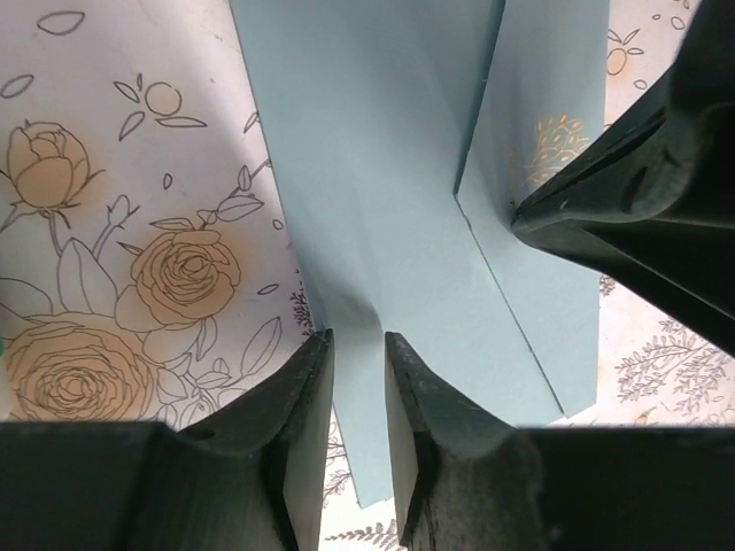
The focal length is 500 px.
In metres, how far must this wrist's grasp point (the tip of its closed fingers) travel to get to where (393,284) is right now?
0.022

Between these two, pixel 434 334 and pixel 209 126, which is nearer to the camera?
pixel 209 126

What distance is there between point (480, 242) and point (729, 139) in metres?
0.097

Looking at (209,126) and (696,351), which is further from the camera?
(696,351)

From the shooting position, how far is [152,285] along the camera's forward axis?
0.127 meters

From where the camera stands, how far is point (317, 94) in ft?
0.414

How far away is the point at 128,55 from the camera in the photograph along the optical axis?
4.23 inches

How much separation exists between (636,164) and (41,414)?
15.0 cm

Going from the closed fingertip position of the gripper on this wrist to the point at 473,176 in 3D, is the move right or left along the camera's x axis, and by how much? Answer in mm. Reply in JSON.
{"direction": "right", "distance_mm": 36}

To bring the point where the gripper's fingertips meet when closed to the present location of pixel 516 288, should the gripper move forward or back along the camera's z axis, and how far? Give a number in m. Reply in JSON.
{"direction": "forward", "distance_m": 0.025}

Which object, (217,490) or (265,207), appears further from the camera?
(265,207)

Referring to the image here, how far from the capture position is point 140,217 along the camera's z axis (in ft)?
0.394

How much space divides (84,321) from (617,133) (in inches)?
5.25

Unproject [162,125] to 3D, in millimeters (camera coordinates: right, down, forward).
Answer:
(-48, -35, 115)

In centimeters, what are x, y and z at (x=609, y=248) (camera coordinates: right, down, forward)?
(6.2, -0.7, 12.8)

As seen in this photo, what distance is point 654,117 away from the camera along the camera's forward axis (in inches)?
3.61

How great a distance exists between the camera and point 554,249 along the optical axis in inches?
5.80

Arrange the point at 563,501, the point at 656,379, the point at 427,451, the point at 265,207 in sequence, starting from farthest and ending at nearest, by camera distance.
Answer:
the point at 656,379
the point at 265,207
the point at 427,451
the point at 563,501

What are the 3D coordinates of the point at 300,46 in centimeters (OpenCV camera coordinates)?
(-1.6, -5.6, 12.0)

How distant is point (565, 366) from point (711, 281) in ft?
0.337

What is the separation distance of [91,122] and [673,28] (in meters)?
0.177

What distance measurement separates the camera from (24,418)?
0.126 meters

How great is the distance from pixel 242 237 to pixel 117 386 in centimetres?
5.3

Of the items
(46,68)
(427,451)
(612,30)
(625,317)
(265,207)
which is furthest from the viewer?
(625,317)

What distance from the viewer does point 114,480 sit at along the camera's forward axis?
0.031m

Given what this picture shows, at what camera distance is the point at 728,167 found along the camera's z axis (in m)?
0.067

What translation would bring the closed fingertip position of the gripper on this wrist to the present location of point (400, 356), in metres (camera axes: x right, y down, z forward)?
(0.011, -0.001, -0.032)
